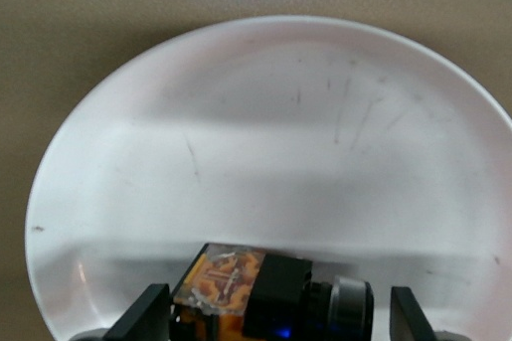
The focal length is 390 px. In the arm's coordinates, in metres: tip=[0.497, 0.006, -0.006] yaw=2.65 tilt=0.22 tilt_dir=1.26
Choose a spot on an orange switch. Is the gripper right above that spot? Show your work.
Orange switch: pixel (258, 315)
Spot straight below the gripper: (284, 296)
Error right in the image ≈ -0.007 m
Error up in the image ≈ 0.020 m (measured in the arm's xy plane; from this camera angle, the point appears below the landing spot)
Image right, in the arm's axes = (cos(yaw), sin(yaw)) = (cos(2.65), sin(2.65)) = (-0.882, 0.472)
Image up, in the arm's axes = (-sin(yaw), cos(yaw)) = (-0.472, -0.882)
Move = error right · image right + error up · image up = -0.007 · (-0.882, 0.472) + 0.020 · (-0.472, -0.882) = (-0.003, -0.021) m
New position = tip + move = (0.497, 0.006) + (-0.003, -0.021) = (0.494, -0.015) m
Distance to move = √((-0.003)² + (-0.021)²) = 0.021 m
Lined up (within 0.02 m)? 0.021 ≥ 0.02, so no
